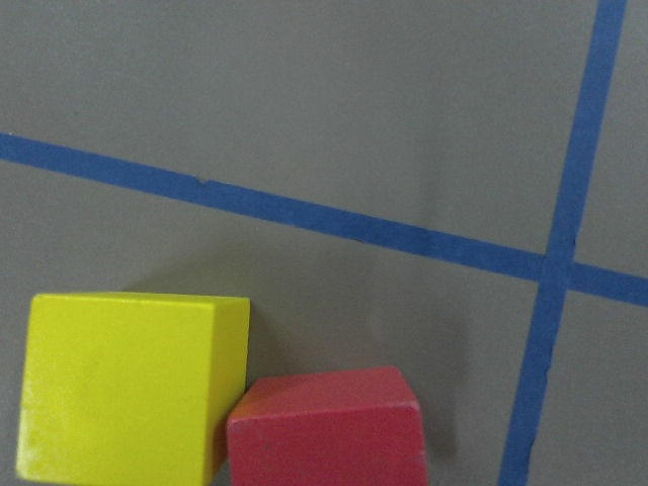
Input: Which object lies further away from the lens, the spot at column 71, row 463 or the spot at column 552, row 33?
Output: the spot at column 552, row 33
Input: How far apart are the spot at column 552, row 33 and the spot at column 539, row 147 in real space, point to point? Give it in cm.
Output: 4.1 cm
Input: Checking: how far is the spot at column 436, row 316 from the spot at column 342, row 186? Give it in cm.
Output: 5.6 cm
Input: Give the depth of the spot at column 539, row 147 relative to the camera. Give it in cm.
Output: 16.5 cm
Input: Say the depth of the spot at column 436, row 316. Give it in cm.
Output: 16.4 cm
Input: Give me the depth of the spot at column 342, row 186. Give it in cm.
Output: 16.8 cm
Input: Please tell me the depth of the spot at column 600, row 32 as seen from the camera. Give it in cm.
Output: 16.5 cm
